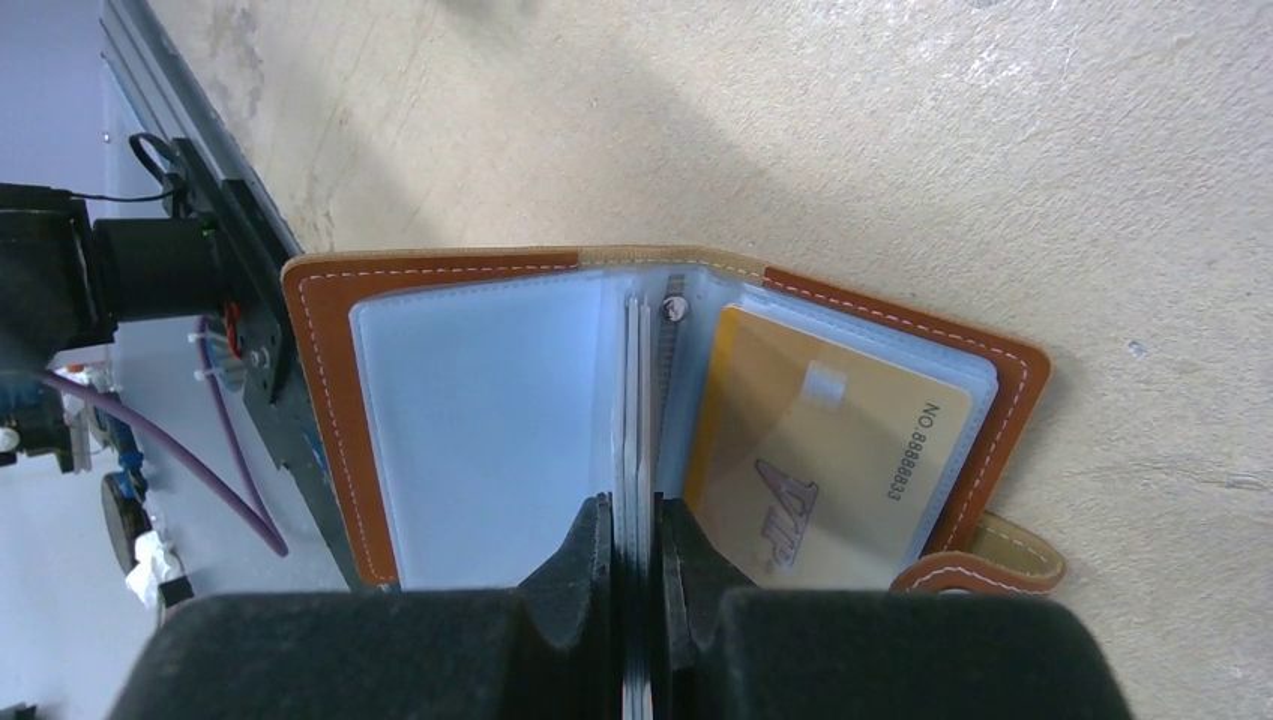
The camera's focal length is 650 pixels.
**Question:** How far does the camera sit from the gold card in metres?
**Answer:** 0.142 meters

